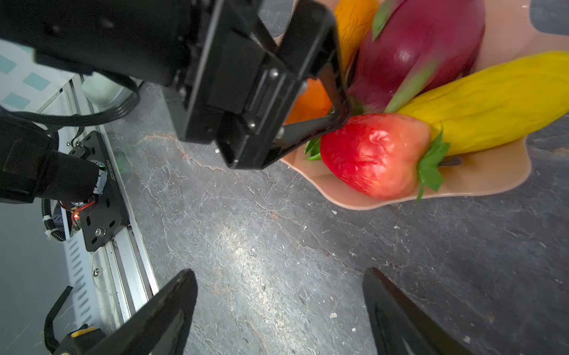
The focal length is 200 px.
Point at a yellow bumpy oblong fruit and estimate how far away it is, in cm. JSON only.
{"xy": [496, 105], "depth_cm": 12.7}
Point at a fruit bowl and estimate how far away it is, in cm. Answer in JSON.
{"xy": [492, 170], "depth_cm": 13.1}
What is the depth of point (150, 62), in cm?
8.3
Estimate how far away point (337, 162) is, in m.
0.154
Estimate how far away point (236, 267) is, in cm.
22.4
